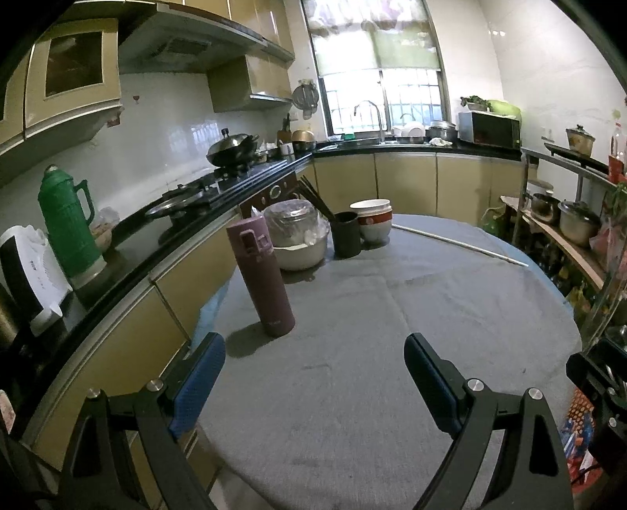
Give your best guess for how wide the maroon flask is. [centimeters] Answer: roughly 5.8cm
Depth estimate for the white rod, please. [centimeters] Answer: I'd say 59.2cm.
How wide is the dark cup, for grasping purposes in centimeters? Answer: About 7.0cm across.
